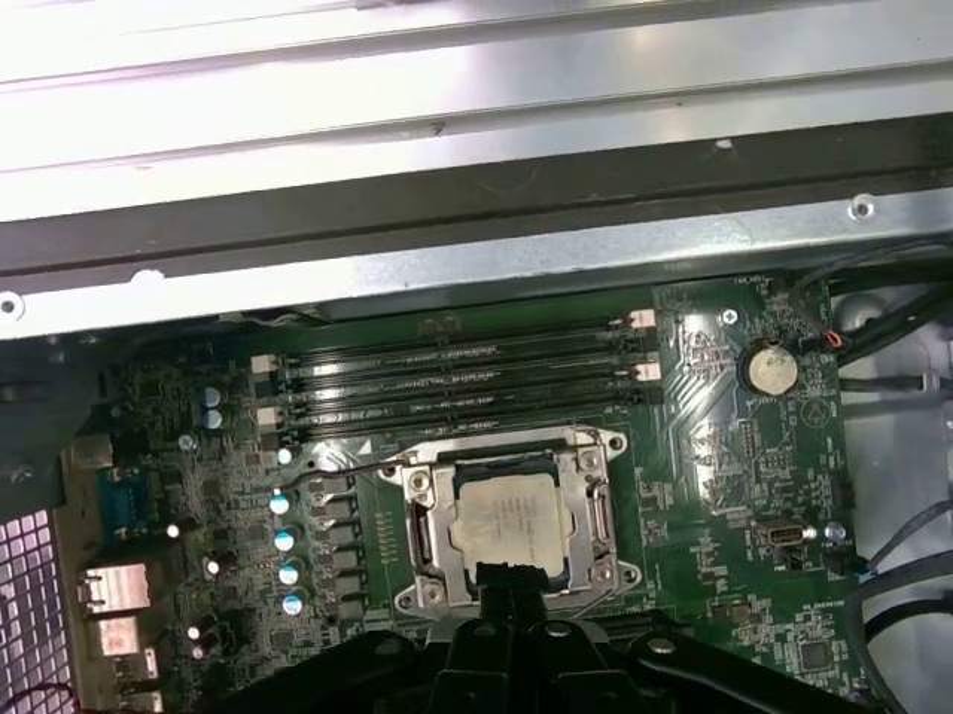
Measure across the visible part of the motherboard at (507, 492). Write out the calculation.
Actual size ≈ 30.9 cm
Edges: (100, 502), (848, 484)
Size in pixels = √((848 − 100)² + (502 − 484)²) = 748 px
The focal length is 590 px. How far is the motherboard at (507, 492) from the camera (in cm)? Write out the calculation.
Distance = focal length × actual size / size in pixels = 590 × 30.9 / 748 = 24.4 cm
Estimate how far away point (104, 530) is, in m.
0.235
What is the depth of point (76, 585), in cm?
21.8
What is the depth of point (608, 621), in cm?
24.8
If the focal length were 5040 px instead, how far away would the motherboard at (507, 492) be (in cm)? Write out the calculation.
Distance = focal length × actual size / size in pixels = 5040 × 30.9 / 748 = 208.2 cm
